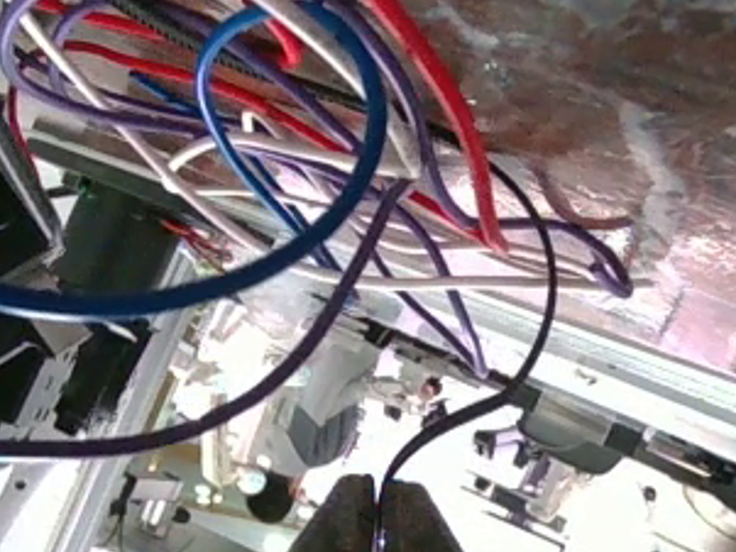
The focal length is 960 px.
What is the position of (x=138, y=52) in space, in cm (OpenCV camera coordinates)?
(-3.8, -3.7, 16.6)

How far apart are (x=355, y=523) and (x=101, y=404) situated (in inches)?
17.14

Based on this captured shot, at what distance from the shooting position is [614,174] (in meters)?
0.109

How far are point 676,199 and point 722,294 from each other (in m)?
0.050

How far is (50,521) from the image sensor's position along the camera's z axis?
525 millimetres

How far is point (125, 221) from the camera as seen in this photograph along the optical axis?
514 mm

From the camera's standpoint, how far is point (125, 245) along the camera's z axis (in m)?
0.517

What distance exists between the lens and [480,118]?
11.2 cm

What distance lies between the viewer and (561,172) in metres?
0.120

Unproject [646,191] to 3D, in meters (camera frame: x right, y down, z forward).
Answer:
(0.032, -0.010, 0.111)

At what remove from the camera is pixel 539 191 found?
13.6 centimetres

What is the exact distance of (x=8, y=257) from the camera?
0.572 feet

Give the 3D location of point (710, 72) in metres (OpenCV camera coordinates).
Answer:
(0.025, -0.015, 0.072)

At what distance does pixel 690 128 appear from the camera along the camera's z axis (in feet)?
0.279
